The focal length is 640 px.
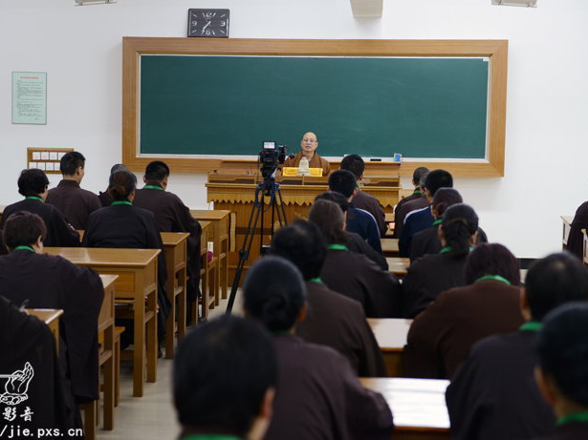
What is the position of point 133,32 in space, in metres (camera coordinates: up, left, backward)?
(2.21, 1.89, -7.55)

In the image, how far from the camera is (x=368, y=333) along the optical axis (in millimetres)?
2044

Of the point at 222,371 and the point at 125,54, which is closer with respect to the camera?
the point at 222,371

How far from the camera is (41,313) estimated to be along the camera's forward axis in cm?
232

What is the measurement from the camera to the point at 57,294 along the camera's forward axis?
2635 mm

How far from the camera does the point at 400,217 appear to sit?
4.89 meters

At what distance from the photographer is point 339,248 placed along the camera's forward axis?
276 centimetres

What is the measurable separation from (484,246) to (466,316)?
0.82ft

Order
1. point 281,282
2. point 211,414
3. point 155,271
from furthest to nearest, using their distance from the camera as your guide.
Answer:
1. point 155,271
2. point 281,282
3. point 211,414

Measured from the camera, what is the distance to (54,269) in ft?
8.62

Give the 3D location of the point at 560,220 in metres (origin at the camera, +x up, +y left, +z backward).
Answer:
(0.00, -3.09, -7.52)

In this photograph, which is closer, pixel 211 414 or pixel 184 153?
pixel 211 414

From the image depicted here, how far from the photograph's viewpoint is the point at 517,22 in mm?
7282

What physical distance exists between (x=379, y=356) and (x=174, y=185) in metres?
5.94

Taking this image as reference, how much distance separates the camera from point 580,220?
564 cm

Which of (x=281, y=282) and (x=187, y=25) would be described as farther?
(x=187, y=25)

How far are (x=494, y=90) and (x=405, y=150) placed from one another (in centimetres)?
118

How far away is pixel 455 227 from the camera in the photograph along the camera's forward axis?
2702 mm

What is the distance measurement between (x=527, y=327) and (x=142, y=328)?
2.31m

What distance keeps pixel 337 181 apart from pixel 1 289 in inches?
87.3

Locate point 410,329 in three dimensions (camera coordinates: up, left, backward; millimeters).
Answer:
(-374, -396, -2198)

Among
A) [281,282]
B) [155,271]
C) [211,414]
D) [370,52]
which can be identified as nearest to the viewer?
[211,414]

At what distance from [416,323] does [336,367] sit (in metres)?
0.83
